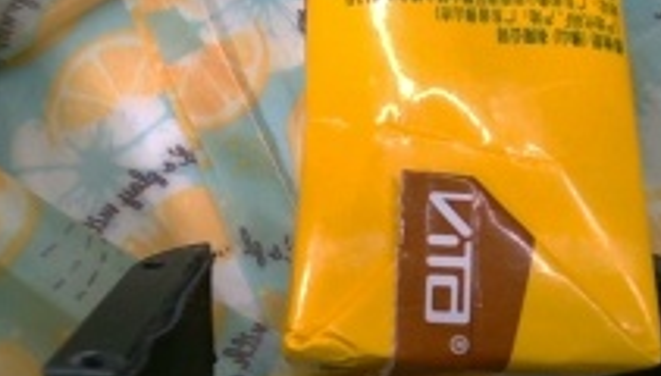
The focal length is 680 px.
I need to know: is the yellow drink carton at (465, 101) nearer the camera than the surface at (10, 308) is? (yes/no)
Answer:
yes
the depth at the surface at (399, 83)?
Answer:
8.0 cm
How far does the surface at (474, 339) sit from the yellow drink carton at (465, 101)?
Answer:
2.7 cm
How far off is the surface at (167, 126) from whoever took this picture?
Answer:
15.0 cm
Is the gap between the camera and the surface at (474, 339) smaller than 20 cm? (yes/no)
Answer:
yes
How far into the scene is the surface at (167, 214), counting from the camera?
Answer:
14.3 cm
